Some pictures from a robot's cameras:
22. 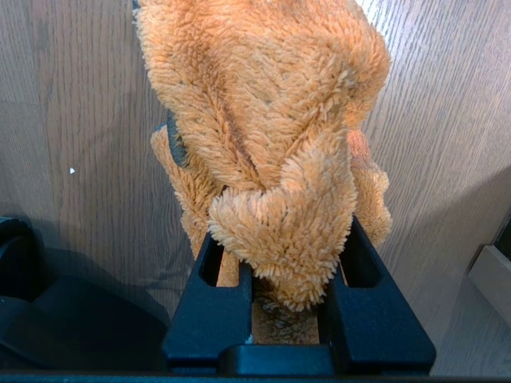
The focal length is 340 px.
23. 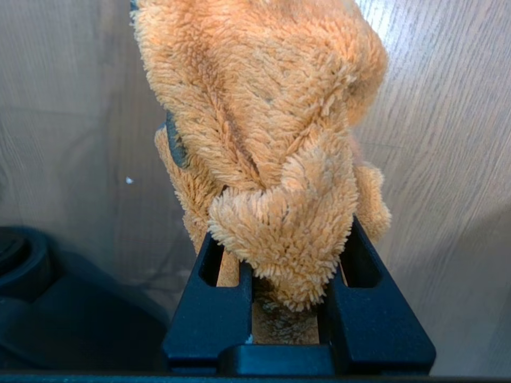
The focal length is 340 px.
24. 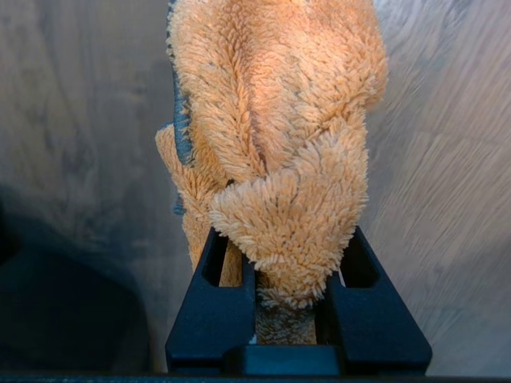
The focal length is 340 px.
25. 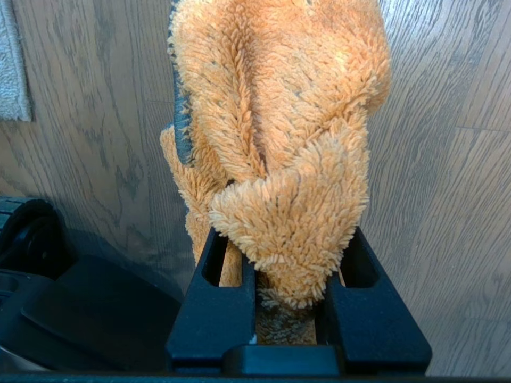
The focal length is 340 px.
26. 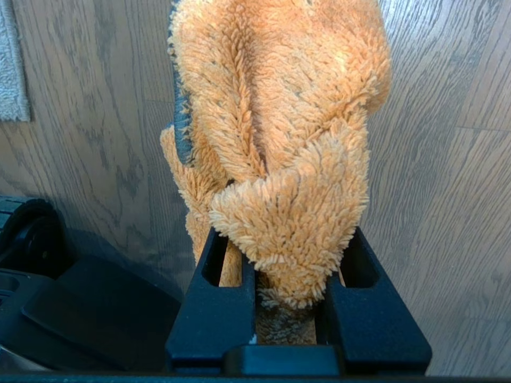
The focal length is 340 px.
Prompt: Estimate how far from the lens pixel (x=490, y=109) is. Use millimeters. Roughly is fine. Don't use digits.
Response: three hundred fifty-eight millimetres

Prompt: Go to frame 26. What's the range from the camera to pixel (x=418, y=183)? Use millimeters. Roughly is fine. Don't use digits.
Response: three hundred ninety-eight millimetres

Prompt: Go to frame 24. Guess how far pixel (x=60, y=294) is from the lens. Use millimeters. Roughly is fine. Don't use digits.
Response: four hundred five millimetres

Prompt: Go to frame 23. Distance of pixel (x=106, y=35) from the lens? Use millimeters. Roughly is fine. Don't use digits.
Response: three hundred forty-two millimetres

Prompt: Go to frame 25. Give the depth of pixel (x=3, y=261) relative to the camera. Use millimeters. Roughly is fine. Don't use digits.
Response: three hundred seventy-eight millimetres

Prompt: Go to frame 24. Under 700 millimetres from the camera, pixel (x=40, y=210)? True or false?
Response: true

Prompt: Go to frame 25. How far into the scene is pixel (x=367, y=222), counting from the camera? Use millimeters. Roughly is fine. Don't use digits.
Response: four hundred twenty-four millimetres

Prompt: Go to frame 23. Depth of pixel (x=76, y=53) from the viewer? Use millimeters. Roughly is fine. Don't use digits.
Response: three hundred fifty millimetres

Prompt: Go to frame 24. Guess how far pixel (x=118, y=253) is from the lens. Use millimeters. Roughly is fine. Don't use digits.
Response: four hundred sixty-seven millimetres

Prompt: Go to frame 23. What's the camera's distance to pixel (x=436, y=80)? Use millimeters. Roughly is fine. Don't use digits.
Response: three hundred fifty-eight millimetres

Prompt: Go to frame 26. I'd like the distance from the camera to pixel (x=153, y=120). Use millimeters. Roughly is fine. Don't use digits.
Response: four hundred three millimetres

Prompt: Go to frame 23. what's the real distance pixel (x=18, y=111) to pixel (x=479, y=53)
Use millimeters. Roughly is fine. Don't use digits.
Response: four hundred ninety-eight millimetres

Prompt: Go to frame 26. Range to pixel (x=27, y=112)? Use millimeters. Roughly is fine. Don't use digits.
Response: four hundred three millimetres

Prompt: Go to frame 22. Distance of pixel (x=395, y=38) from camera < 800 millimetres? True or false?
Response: true

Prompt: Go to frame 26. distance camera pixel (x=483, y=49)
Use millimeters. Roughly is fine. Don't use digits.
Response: three hundred thirty-four millimetres

